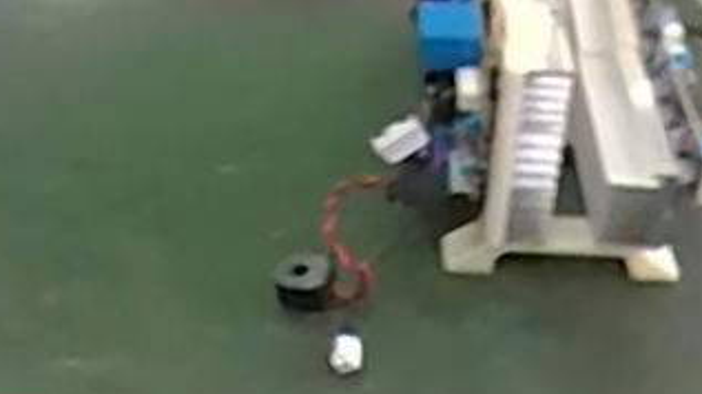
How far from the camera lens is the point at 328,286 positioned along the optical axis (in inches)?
22.28

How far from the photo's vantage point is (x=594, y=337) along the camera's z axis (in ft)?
1.87

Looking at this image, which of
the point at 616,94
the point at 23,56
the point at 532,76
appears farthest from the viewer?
the point at 23,56

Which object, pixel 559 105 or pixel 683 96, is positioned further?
pixel 683 96

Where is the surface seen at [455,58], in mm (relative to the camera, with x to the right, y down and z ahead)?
(48, -63, 570)

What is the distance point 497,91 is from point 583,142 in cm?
11.2

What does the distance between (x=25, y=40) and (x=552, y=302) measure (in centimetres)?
43.1

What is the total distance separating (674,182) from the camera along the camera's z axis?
561mm

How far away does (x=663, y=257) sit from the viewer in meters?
0.59

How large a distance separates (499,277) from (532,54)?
11.4cm

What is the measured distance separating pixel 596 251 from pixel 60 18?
1.417 feet

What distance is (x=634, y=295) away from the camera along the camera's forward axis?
0.59 metres

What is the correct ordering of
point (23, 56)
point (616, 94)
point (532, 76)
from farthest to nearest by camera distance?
1. point (23, 56)
2. point (616, 94)
3. point (532, 76)

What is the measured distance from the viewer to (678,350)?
0.56m

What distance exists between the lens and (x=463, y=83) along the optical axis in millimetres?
553

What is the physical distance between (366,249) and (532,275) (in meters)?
0.08

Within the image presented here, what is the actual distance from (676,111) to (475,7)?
0.12 meters

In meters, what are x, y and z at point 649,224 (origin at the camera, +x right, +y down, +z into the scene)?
(0.135, 0.012, 0.568)

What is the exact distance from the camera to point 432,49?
0.56 metres

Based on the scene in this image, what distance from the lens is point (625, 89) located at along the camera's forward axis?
64.9 cm

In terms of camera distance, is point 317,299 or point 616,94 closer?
point 317,299

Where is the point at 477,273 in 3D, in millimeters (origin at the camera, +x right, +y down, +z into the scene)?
(59, 36, 587)

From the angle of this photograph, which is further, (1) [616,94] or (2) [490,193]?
(1) [616,94]
